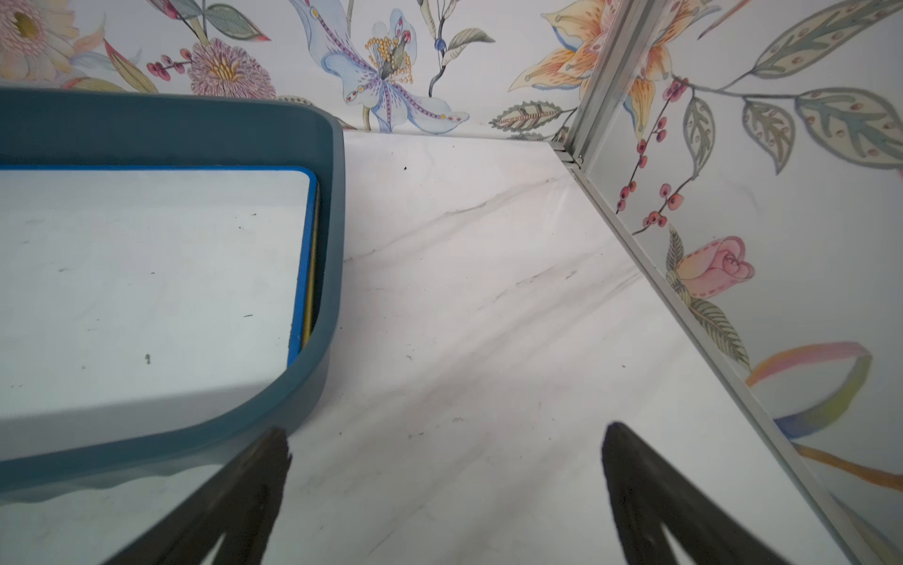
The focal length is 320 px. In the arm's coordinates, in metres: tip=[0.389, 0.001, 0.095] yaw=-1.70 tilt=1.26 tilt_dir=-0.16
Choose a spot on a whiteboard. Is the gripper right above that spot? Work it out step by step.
Whiteboard: pixel (146, 274)
Going straight down, the gripper lands at: (422, 516)
Gap right in the image: about -0.184 m
Gap up in the image: about 0.108 m
Image right, in the arm's axes = (cos(yaw), sin(yaw)) = (cos(-1.70), sin(-1.70)) = (-0.129, -0.992)
Image up, in the arm's axes = (-sin(yaw), cos(yaw)) = (0.992, -0.129)
Move = gap right * image right + gap up * image up = -0.184 * (-0.129, -0.992) + 0.108 * (0.992, -0.129) = (0.131, 0.169) m
New position = tip + move = (0.389, 0.001) + (0.131, 0.169) = (0.520, 0.170) m
Distance to move = sqrt(0.131^2 + 0.169^2) = 0.214 m
Lined up (within 0.02 m)? 0.214 >= 0.02, so no
